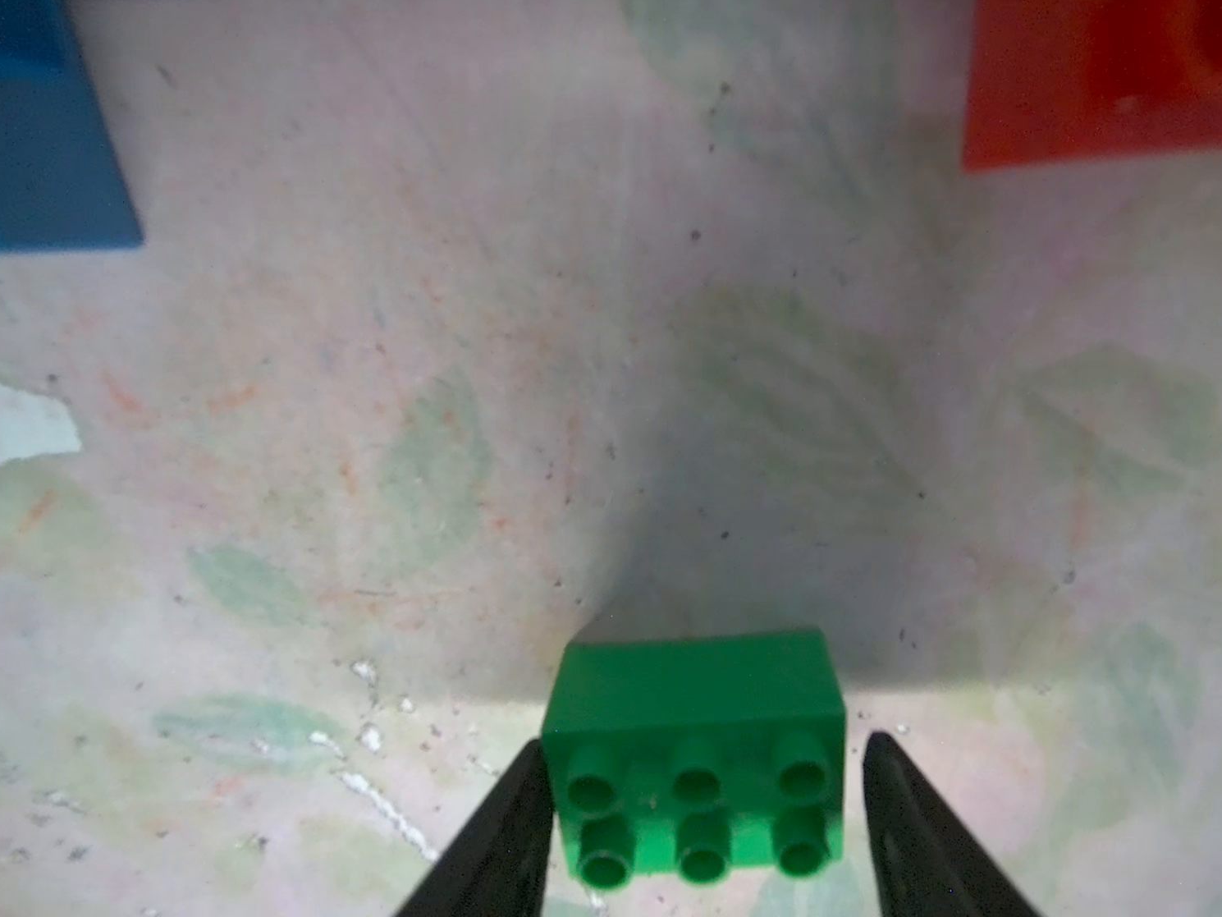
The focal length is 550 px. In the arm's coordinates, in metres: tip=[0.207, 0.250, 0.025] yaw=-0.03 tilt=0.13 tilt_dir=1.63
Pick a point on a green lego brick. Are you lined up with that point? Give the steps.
Green lego brick: at (693, 681)
Spot straight below the gripper: (698, 758)
Offset right in the picture ≈ -0.001 m
Offset up in the picture ≈ 0.013 m
Picture right, in the arm's axes = (cos(yaw), sin(yaw)) = (cos(-0.03), sin(-0.03)) = (1.000, -0.030)
Picture up, in the arm's axes = (-sin(yaw), cos(yaw)) = (0.030, 1.000)
Move = offset right * picture right + offset up * picture up = -0.001 * (1.000, -0.030) + 0.013 * (0.030, 1.000) = (-0.001, 0.013) m
New position = tip + move = (0.207, 0.250) + (-0.001, 0.013) = (0.206, 0.263) m
Distance to move = sqrt((-0.001)^2 + 0.013^2) = 0.013 m
Lined up (within 0.02 m)? 0.013 < 0.02, so yes
